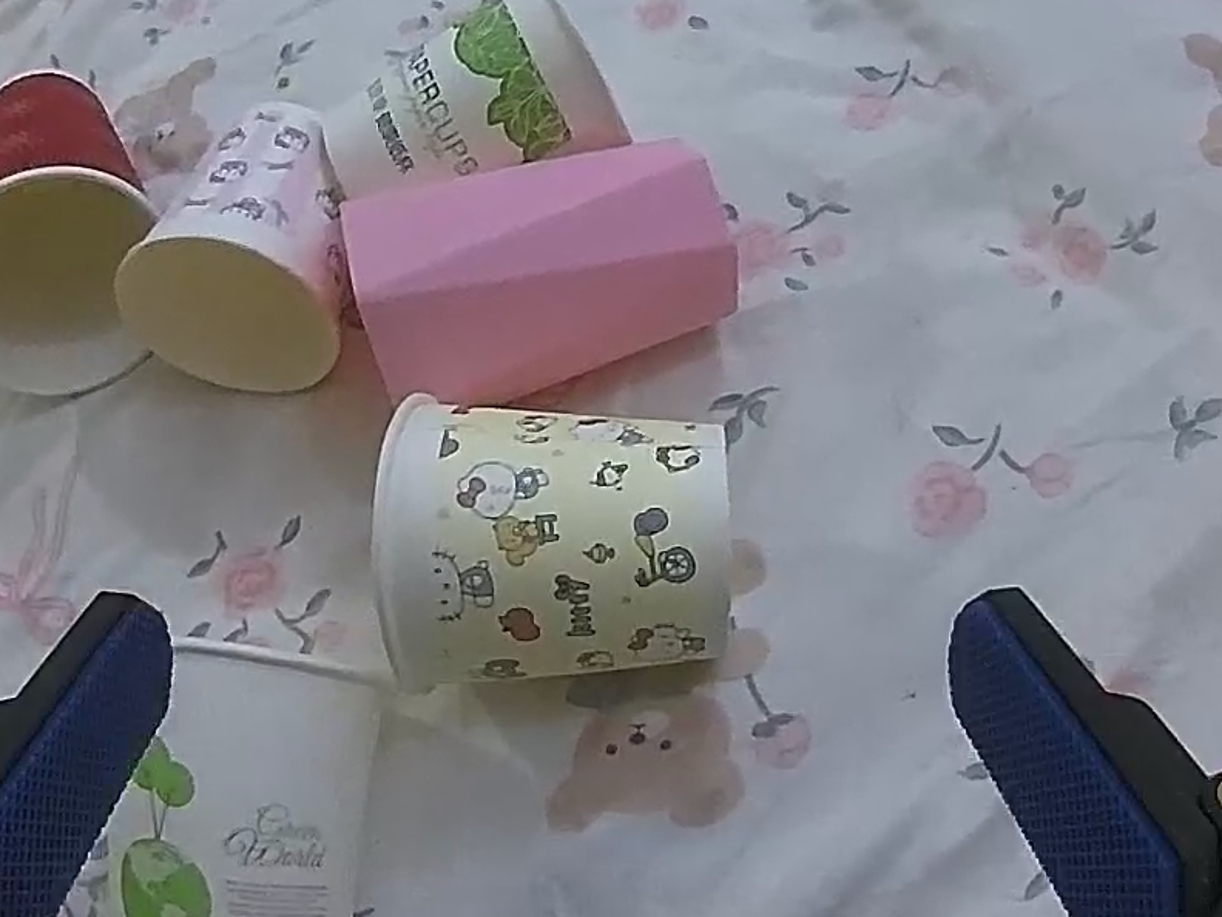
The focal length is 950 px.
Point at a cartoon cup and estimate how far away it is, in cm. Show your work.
Position in the image: (533, 539)
Edges: (373, 544), (728, 538)
Size in pixels = sqrt((728 - 373)^2 + (544 - 538)^2) = 355 px
Actual size ≈ 7.1 cm
Depth = focal length * actual size / size in pixels = 950 * 7.1 / 355 = 19.0 cm
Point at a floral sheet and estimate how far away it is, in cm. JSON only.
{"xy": [1140, 309], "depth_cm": 23.7}
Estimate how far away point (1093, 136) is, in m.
0.271
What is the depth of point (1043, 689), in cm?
8.3
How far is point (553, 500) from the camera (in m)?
0.189
